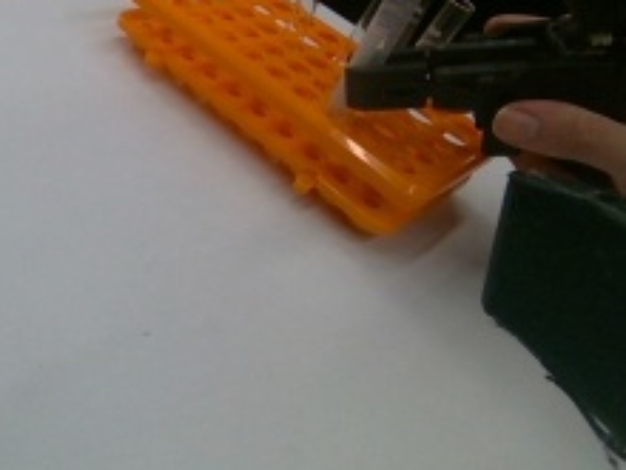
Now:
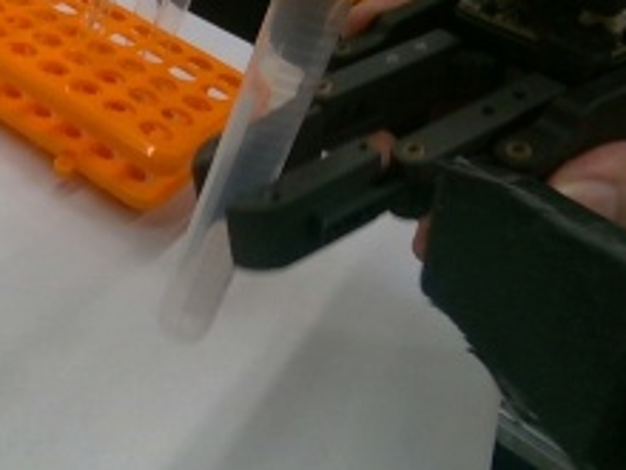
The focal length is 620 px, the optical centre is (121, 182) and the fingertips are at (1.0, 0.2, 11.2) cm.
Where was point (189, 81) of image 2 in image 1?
[426, 123]
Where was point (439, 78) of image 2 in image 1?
out of view
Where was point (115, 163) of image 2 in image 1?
[350, 188]
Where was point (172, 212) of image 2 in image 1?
[400, 241]
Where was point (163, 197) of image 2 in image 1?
[394, 226]
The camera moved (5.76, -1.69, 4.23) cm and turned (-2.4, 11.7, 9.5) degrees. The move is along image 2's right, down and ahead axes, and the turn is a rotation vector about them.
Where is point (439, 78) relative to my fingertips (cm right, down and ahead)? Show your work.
In image 1: out of view, so can't triangulate
Depth ≈ 18.4 cm
Right of the camera = (x − centre x) × depth ÷ focal length = (439 − 121) × 18.4 ÷ 620 = 9.4 cm
Down from the camera = (y − centre y) × depth ÷ focal length = (78 − 182) × 18.4 ÷ 620 = -3.1 cm
Offset = (right, down, depth) − fingertips = (9.4, -3.1, 18.4) − (1.0, 0.2, 11.2) = (8.4, -3.3, 7.2) cm
Between the fingers? no
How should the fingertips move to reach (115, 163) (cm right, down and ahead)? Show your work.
In image 1: (350, 188)
Lens distortion: small
With the camera's turn undone = (350, 188) rotated by (2.4, -11.7, -9.5) degrees = (211, 137)
Parallax in x = 211 − 115 = 96 px
Pixels from centre = 211 − 121 = 90 px
Depth = (focal length × move right − pixels from centre × move ahead) ÷ parallax = (620 × 5.76 − 90 × 4.23) ÷ 96 = (3571.2 − 380.7) ÷ 96 = 3190.5 ÷ 96 = 33.2 cm
Right of the camera = (x − centre x) × depth ÷ focal length = (115 − 121) × 33.2 ÷ 620 = -0.3 cm
Down from the camera = (y − centre y) × depth ÷ focal length = (163 − 182) × 33.2 ÷ 620 = -1.0 cm
Offset = (right, down, depth) − fingertips = (-0.3, -1.0, 33.2) − (1.0, 0.2, 11.2) = (-1.3, -1.2, 22.0) cm
Between the fingers? no
